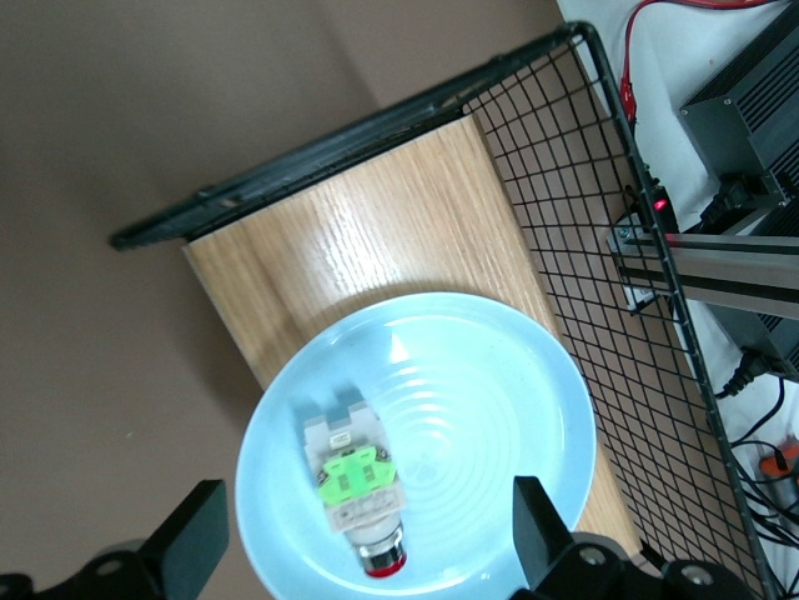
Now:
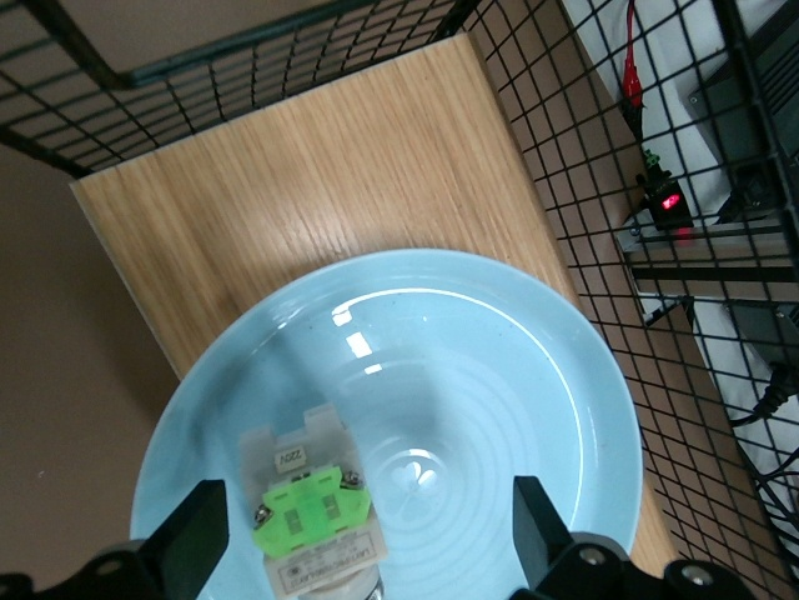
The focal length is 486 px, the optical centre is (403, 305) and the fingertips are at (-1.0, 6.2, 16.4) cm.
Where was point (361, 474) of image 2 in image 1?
[389, 450]
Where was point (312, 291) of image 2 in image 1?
[354, 322]
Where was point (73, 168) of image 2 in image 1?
[187, 236]
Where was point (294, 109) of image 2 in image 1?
[339, 183]
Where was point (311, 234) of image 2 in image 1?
[352, 276]
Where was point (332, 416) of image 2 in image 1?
[369, 411]
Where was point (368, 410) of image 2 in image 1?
[394, 403]
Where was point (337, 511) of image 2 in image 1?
[373, 476]
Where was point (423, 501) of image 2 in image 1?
[432, 468]
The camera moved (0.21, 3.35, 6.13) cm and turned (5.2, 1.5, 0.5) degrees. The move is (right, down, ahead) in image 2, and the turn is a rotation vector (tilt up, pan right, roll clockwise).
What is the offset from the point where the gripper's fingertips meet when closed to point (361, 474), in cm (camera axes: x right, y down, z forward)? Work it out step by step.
Same point in image 1: (389, 450)
Lens distortion: small
Without the rotation = (389, 450) rotated by (-5.2, -1.5, -0.5) degrees = (377, 500)
Parallax in y = 500 - 474 = 26 px
Pixels from centre = 500 - 305 = 195 px
Depth = (focal length * move down - pixels from centre * move ahead) / parallax = (486 * 3.35 - 195 * 6.13) / 26 = (1628.1 - 1195.35) / 26 = 432.75 / 26 = 16.6 cm
Right of the camera = (x - centre x) * depth / focal length = (361 - 403) * 16.6 / 486 = -1.4 cm
Down from the camera = (y - centre y) * depth / focal length = (474 - 305) * 16.6 / 486 = 5.8 cm
Offset = (right, down, depth) - fingertips = (-1.4, 5.8, 16.6) - (-1.0, 6.2, 16.4) = (-0.4, -0.4, 0.2) cm
Would closing now pinch that exact spot? yes
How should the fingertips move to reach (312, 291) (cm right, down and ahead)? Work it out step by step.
Same point in image 1: (354, 322)
Lens distortion: small
Without the rotation = (354, 322) rotated by (-5.2, -1.5, -0.5) degrees = (341, 367)
Parallax in y = 367 - 291 = 76 px
Pixels from centre = 367 - 305 = 62 px
Depth = (focal length * move down - pixels from centre * move ahead) / parallax = (486 * 3.35 - 62 * 6.13) / 76 = (1628.1 - 380.06) / 76 = 1248.04 / 76 = 16.4 cm
Right of the camera = (x - centre x) * depth / focal length = (312 - 403) * 16.4 / 486 = -3.1 cm
Down from the camera = (y - centre y) * depth / focal length = (291 - 305) * 16.4 / 486 = -0.5 cm
Offset = (right, down, depth) - fingertips = (-3.1, -0.5, 16.4) - (-1.0, 6.2, 16.4) = (-2.1, -6.7, 0.0) cm
Would closing now pinch that exact spot? no
